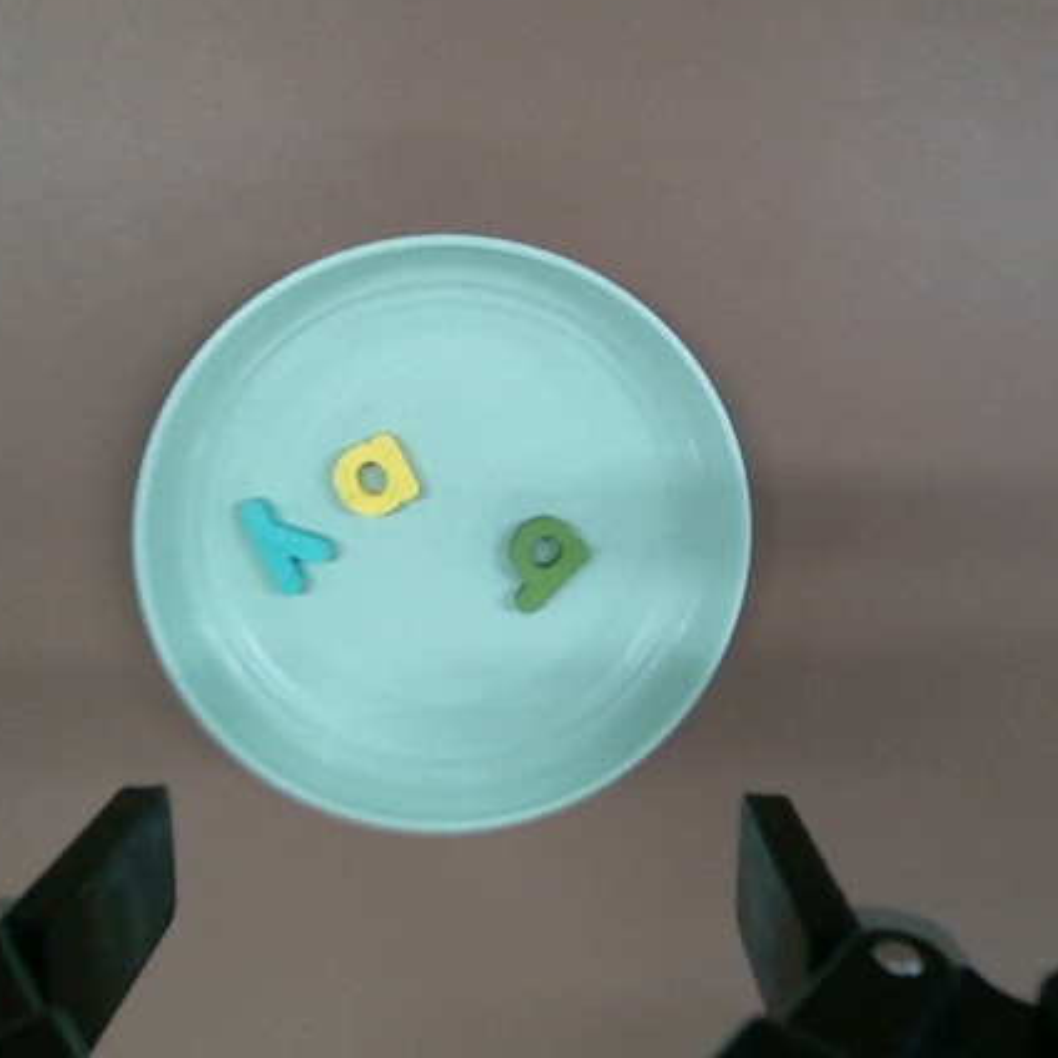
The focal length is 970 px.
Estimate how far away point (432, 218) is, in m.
0.320
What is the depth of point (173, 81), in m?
0.306
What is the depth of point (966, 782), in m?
0.368
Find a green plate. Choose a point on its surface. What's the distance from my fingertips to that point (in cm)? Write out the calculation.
Where the fingertips would meet: at (464, 814), depth ≈ 16.4 cm
Green plate: at (390, 694), depth ≈ 34.2 cm
Forward = object depth - fingertip depth = 34.2 - 16.4 = 17.8 cm
Right of the fingertips ≈ -3.8 cm
Down from the fingertips ≈ 2.2 cm
Distance = √(forward² + right² + down²) = √(17.8² + (-3.8)² + 2.2²) = 18.3 cm
